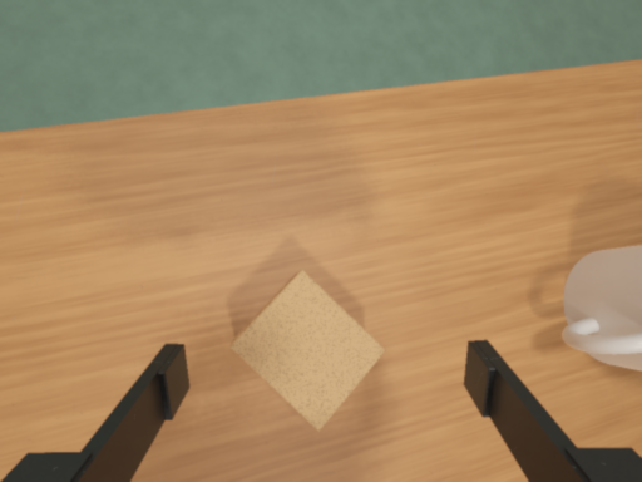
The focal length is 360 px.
Distance (the box at (x=307, y=349), the spot at (x=520, y=166)) = 218 mm.
the box at (x=307, y=349) depth value = 195 mm.
3D distance between the spot at (x=439, y=16) and the spot at (x=69, y=224) = 1357 mm.
distance the spot at (x=388, y=70) to the spot at (x=606, y=73) = 934 mm.
direct distance the spot at (x=314, y=299)–the spot at (x=574, y=306) = 197 mm.
the spot at (x=520, y=166) camera depth = 279 mm.
the spot at (x=606, y=73) distance from lens = 306 mm.
